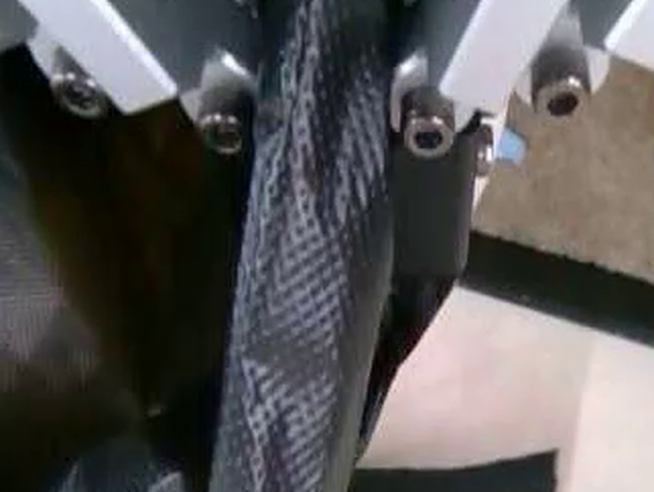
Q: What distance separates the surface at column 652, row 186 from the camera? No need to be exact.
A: 462 mm or so.
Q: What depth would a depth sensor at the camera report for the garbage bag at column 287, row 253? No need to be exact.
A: It's roughly 92 mm from the lens.
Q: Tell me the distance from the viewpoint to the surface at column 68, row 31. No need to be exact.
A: The surface at column 68, row 31 sits about 76 mm away.
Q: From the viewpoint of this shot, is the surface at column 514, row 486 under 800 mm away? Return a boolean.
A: true
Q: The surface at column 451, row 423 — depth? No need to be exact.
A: Somewhere near 459 mm.
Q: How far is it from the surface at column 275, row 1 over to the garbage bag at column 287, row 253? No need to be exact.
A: It comes to 27 mm.
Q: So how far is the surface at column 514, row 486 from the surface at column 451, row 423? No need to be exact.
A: I get 120 mm.
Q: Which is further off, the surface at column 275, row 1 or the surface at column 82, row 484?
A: That's the surface at column 82, row 484.
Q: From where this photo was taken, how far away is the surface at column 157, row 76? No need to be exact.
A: 81 mm from the camera.
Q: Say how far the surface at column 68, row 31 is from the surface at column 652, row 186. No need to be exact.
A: It's about 471 mm.
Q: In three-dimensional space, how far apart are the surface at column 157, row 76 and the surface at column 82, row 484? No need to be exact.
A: About 71 mm apart.
